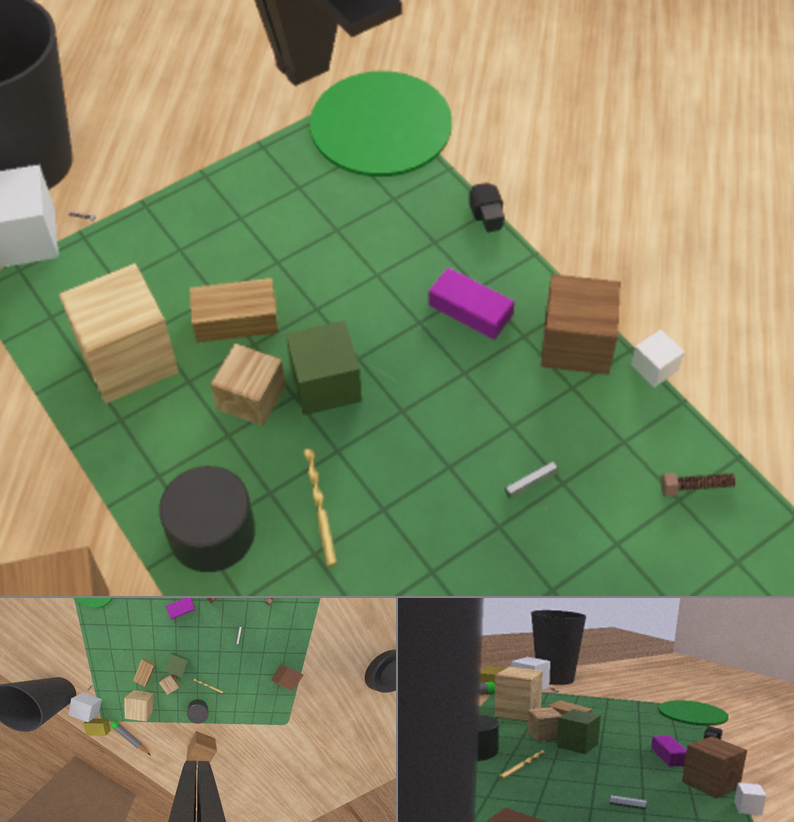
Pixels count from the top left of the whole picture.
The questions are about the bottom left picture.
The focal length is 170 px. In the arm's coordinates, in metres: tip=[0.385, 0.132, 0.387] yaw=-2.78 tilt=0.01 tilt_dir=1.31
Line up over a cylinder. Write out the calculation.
Cylinder: at (197, 711)
Going straight down, the gripper lands at: (198, 673)
Gap right in the picture ~ 0.001 m
Gap up in the picture ~ -0.079 m
Picture right, in the arm's axes = (cos(yaw), sin(yaw)) = (cos(-2.78), sin(-2.78)) = (-0.935, -0.354)
Picture up, in the arm's axes = (-sin(yaw), cos(yaw)) = (0.354, -0.935)
Move = gap right * picture right + gap up * picture up = 0.001 * (-0.935, -0.354) + (-0.079) * (0.354, -0.935) = (-0.029, 0.074) m
Goal = tip + move = (0.385, 0.132) + (-0.029, 0.074) = (0.356, 0.206) m
Length of the move = sqrt((-0.029)**2 + 0.074**2) = 0.079 m
Lined up already (within 0.02 m)? 0.079 >= 0.02, so no
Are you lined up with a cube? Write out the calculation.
Cube: at (176, 664)
Going straight down, the gripper lands at: (198, 673)
Gap right in the picture ~ -0.044 m
Gap up in the picture ~ 0.022 m
Picture right, in the arm's axes = (cos(yaw), sin(yaw)) = (cos(-2.78), sin(-2.78)) = (-0.935, -0.354)
Picture up, in the arm's axes = (-sin(yaw), cos(yaw)) = (0.354, -0.935)
Move = gap right * picture right + gap up * picture up = -0.044 * (-0.935, -0.354) + 0.022 * (0.354, -0.935) = (0.049, -0.005) m
Goal = tip + move = (0.385, 0.132) + (0.049, -0.005) = (0.434, 0.127) m
Length of the move = sqrt(0.049**2 + (-0.005)**2) = 0.049 m
Lined up (within 0.02 m)? 0.049 >= 0.02, so no
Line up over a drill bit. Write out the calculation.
Drill bit: at (209, 686)
Going straight down, the gripper lands at: (198, 673)
Gap right in the picture ~ 0.026 m
Gap up in the picture ~ -0.028 m
Picture right, in the arm's axes = (cos(yaw), sin(yaw)) = (cos(-2.78), sin(-2.78)) = (-0.935, -0.354)
Picture up, in the arm's axes = (-sin(yaw), cos(yaw)) = (0.354, -0.935)
Move = gap right * picture right + gap up * picture up = 0.026 * (-0.935, -0.354) + (-0.028) * (0.354, -0.935) = (-0.034, 0.017) m
Goal = tip + move = (0.385, 0.132) + (-0.034, 0.017) = (0.351, 0.149) m
Length of the move = sqrt((-0.034)**2 + 0.017**2) = 0.038 m
Lined up already (within 0.02 m)? 0.038 >= 0.02, so no
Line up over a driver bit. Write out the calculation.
Driver bit: at (238, 635)
Going straight down, the gripper lands at: (198, 673)
Gap right in the picture ~ 0.079 m
Gap up in the picture ~ 0.080 m
Picture right, in the arm's axes = (cos(yaw), sin(yaw)) = (cos(-2.78), sin(-2.78)) = (-0.935, -0.354)
Picture up, in the arm's axes = (-sin(yaw), cos(yaw)) = (0.354, -0.935)
Move = gap right * picture right + gap up * picture up = 0.079 * (-0.935, -0.354) + 0.080 * (0.354, -0.935) = (-0.046, -0.103) m
Goal = tip + move = (0.385, 0.132) + (-0.046, -0.103) = (0.339, 0.029) m
Length of the move = sqrt((-0.046)**2 + (-0.103)**2) = 0.113 m
Lined up already (within 0.02 m)? 0.113 >= 0.02, so no
